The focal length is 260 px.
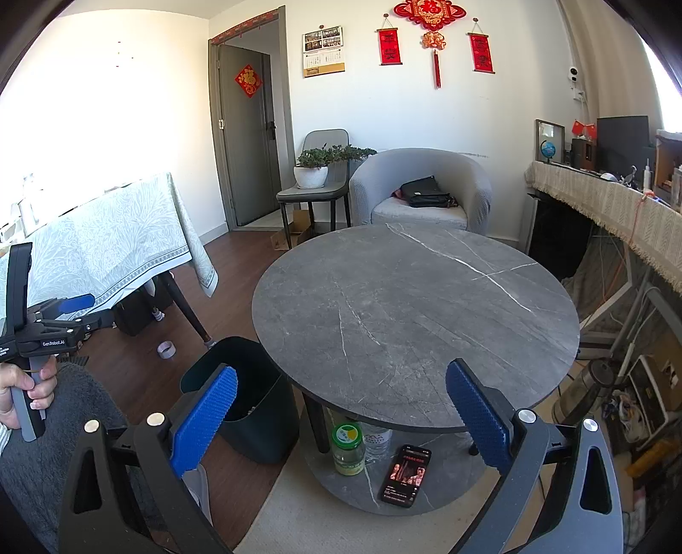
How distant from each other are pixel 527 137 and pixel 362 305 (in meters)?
1.771

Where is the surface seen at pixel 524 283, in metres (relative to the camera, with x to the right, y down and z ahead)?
(0.277, -0.006, 0.324)

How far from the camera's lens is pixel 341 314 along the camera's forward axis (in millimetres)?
298

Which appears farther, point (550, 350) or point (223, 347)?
point (223, 347)

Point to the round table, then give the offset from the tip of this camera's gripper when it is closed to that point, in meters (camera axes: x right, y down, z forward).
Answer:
(418, 315), offset (0.086, -0.004, 0.155)

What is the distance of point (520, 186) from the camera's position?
135.2 cm

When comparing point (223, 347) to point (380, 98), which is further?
point (380, 98)

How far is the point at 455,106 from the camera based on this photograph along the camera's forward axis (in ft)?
4.132

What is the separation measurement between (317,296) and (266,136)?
286.0 cm

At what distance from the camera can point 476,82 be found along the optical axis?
1.108 metres

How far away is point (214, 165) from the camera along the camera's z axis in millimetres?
2057

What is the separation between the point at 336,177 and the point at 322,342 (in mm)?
1607

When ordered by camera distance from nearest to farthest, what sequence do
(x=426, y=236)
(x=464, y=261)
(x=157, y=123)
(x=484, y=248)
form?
(x=464, y=261)
(x=484, y=248)
(x=426, y=236)
(x=157, y=123)

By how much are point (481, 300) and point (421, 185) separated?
1330 millimetres

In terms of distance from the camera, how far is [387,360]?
232 millimetres

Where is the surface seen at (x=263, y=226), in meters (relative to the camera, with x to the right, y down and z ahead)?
(-0.739, -0.583, 2.384)

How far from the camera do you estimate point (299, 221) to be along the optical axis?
79.84 inches

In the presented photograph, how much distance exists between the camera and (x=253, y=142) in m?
2.370
